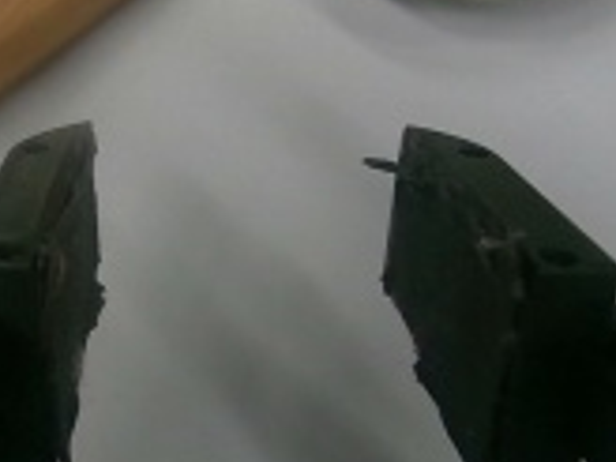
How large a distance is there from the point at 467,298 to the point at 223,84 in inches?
3.60

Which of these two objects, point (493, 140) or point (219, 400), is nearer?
point (219, 400)

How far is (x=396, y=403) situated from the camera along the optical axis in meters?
0.145

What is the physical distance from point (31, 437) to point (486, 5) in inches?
5.25

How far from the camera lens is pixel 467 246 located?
86mm

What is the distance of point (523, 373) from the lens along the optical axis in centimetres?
7.9

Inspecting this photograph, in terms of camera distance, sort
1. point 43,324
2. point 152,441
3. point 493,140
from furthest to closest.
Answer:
point 493,140, point 152,441, point 43,324

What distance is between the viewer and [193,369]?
144 millimetres

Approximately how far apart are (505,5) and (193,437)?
10.6 cm

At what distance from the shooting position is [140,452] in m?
0.139

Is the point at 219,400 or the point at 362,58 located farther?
the point at 362,58

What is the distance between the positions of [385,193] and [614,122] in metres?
0.046

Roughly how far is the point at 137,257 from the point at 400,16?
0.242 ft

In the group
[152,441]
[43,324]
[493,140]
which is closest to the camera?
[43,324]

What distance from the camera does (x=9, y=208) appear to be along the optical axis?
8.0 cm

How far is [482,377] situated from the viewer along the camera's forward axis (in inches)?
3.29

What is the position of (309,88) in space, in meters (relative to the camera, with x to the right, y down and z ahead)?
(0.000, -0.029, 0.164)

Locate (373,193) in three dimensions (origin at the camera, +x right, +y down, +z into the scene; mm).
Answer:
(12, -7, 158)

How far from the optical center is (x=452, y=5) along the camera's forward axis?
0.173 metres

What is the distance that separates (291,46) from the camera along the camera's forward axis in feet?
0.549

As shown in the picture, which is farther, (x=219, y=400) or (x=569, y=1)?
(x=569, y=1)

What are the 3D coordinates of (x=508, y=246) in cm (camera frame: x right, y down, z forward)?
(1.8, 0.1, 8.0)

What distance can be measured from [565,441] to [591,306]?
0.046ft
